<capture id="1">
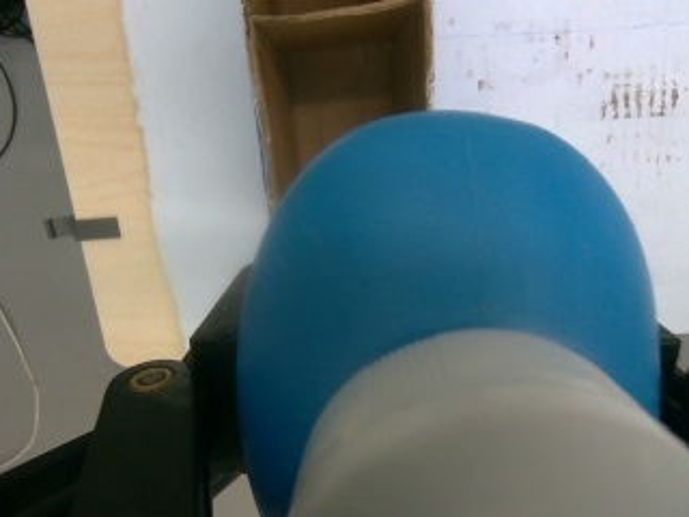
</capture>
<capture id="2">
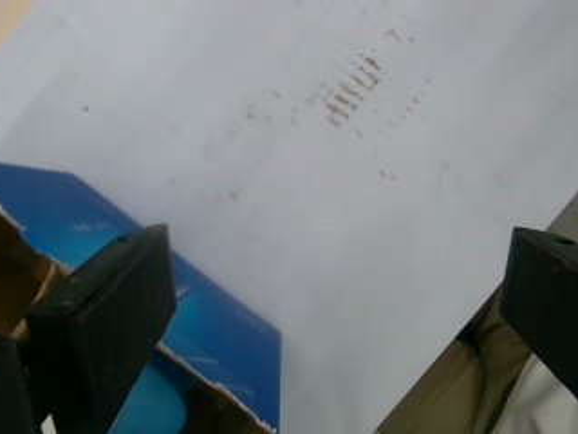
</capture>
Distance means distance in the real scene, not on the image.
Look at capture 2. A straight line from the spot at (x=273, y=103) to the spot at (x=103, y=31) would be 160mm long.
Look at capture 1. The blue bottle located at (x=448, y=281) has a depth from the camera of 76mm.
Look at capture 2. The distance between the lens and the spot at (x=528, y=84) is 363mm.
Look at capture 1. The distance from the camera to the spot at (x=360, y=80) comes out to 401mm.
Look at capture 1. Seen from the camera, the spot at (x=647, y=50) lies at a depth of 393mm.
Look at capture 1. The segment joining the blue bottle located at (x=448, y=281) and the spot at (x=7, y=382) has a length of 1511mm.
